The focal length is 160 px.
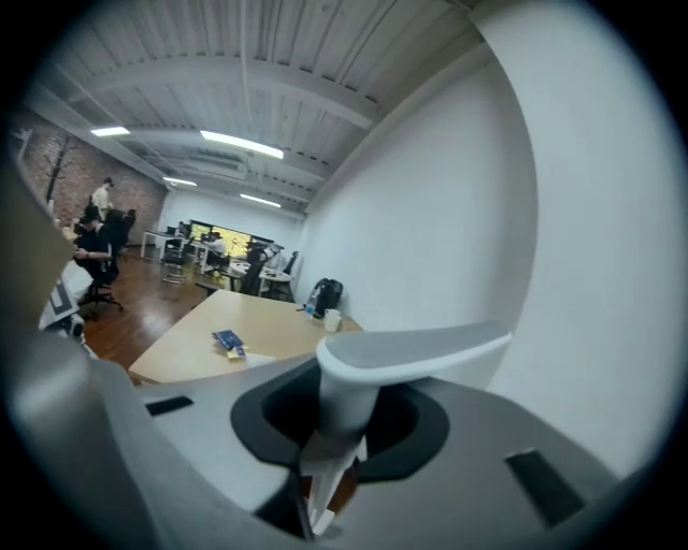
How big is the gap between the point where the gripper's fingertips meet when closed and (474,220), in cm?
69.2

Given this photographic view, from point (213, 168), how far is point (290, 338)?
440.6cm

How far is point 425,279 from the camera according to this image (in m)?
0.671

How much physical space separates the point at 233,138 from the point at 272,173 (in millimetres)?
2183

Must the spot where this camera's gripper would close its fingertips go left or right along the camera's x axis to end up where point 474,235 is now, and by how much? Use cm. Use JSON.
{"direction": "right", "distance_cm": 49.8}

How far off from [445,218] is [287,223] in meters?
4.623

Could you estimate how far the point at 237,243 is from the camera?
4005 mm

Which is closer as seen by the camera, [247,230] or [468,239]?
[468,239]

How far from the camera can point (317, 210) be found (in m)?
3.529

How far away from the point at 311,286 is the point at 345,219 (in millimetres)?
1167

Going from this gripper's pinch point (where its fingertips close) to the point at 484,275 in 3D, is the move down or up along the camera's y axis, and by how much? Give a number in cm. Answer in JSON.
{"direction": "up", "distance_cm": 4.1}

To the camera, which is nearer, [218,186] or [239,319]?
[239,319]

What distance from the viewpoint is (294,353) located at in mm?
680

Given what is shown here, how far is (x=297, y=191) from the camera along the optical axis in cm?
406.0

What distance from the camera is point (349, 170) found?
6.928 feet

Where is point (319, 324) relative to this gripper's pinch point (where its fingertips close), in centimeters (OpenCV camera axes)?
(-15.4, 32.0, 99.1)

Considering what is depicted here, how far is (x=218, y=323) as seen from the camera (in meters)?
0.687

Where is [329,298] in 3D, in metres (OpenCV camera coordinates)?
(-0.104, 0.205, 1.256)

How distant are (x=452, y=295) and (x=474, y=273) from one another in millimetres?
118

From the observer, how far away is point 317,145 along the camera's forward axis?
2321mm

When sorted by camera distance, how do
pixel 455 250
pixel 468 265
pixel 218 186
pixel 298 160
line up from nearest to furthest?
pixel 468 265, pixel 455 250, pixel 298 160, pixel 218 186

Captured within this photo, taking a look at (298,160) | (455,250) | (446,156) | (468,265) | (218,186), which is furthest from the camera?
(218,186)

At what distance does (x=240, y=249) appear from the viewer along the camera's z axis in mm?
4066

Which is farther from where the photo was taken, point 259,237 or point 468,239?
point 259,237

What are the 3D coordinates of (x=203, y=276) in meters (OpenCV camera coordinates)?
(-3.479, 0.114, 3.315)

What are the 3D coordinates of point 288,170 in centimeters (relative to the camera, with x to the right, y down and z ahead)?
(-123.3, -233.1, 323.5)

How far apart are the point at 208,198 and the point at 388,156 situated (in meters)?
5.144
